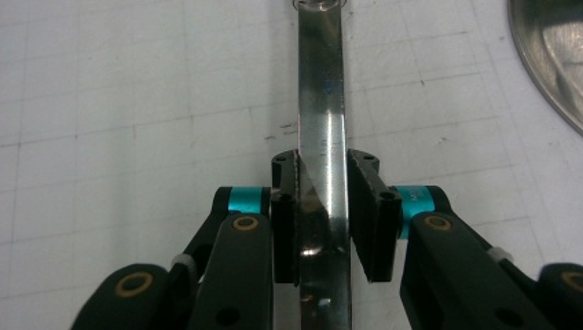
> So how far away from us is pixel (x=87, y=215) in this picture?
About 4.5 in
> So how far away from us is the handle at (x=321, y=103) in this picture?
About 3.6 in
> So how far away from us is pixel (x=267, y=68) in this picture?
About 4.9 in
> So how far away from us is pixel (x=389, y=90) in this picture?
About 4.7 in
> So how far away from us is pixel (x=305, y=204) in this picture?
About 3.3 in
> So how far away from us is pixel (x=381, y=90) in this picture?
About 4.7 in
